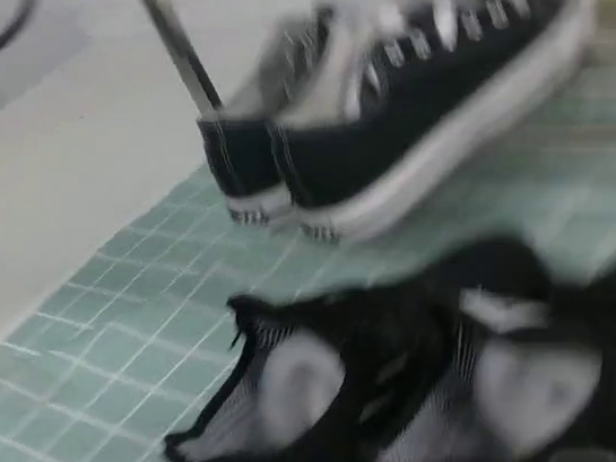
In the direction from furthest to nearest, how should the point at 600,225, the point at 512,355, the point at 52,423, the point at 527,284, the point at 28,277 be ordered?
the point at 28,277 → the point at 52,423 → the point at 600,225 → the point at 527,284 → the point at 512,355

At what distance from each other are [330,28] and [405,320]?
0.946ft

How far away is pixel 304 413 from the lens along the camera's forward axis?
1.705ft

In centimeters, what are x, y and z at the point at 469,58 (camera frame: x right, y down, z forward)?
(9.9, -10.7, 65.7)

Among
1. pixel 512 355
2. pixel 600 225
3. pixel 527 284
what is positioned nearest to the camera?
pixel 512 355

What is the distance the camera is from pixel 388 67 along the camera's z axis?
0.652m

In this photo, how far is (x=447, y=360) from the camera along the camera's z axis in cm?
49.9

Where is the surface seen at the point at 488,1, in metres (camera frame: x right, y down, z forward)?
(0.113, -0.145, 0.675)

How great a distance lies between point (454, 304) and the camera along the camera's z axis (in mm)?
515

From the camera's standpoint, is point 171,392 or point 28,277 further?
point 28,277

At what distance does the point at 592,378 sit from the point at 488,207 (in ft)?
0.893

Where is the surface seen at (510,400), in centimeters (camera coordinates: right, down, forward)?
(9.1, 7.7, 47.2)

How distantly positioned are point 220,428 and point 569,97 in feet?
1.362

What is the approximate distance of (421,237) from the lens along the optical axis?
71.6 centimetres

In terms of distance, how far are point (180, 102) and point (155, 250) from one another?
0.356m

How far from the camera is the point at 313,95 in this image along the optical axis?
2.234 ft

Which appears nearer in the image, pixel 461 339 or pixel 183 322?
pixel 461 339

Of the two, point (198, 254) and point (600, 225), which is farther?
point (198, 254)

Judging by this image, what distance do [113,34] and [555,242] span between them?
1132mm

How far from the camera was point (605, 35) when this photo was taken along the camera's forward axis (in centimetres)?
85.4

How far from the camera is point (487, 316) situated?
0.506 meters

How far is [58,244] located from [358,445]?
0.568 metres

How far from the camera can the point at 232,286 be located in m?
0.764
